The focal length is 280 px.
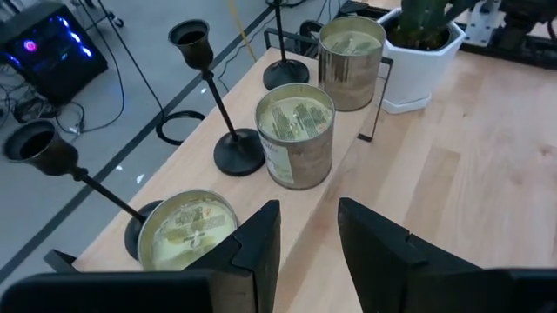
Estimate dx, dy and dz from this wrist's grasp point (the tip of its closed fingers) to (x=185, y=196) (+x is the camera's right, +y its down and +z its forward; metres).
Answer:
(-0.089, 0.012, 0.125)

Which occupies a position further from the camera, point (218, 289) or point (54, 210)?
point (54, 210)

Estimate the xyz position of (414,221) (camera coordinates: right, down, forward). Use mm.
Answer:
(207, 96, 433)

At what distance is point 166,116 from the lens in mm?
1829

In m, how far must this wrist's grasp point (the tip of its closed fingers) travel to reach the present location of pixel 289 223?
0.20

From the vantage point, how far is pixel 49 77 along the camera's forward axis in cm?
189.7

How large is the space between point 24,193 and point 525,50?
2291 millimetres

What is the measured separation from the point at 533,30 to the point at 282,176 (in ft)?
2.40

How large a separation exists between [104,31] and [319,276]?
9.789 feet

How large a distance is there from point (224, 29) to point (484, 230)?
2.37 metres

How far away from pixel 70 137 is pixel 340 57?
207.8cm

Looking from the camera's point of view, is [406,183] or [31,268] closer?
[406,183]

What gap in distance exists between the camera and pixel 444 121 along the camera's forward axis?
53.6 centimetres

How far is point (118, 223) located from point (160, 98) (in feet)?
5.94

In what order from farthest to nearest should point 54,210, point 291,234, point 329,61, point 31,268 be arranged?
point 54,210 → point 31,268 → point 329,61 → point 291,234

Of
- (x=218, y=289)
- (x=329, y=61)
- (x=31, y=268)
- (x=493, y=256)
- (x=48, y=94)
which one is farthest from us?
(x=48, y=94)

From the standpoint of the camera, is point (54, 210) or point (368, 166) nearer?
point (368, 166)

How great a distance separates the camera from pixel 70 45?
77.12 inches

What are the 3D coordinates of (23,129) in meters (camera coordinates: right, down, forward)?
(-0.160, -0.018, 0.173)

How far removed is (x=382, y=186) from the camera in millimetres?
473

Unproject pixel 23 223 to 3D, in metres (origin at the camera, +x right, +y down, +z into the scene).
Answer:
(-1.391, 0.344, 1.510)

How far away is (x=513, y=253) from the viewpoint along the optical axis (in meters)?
0.39

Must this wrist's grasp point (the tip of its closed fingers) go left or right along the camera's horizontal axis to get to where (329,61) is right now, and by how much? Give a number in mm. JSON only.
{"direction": "right", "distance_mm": 46}

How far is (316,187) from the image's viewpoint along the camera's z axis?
1.047ft

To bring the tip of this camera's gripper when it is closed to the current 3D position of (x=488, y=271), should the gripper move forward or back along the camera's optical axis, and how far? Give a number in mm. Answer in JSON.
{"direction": "back", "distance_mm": 71}

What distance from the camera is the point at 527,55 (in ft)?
1.93

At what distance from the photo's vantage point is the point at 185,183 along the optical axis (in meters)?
0.34
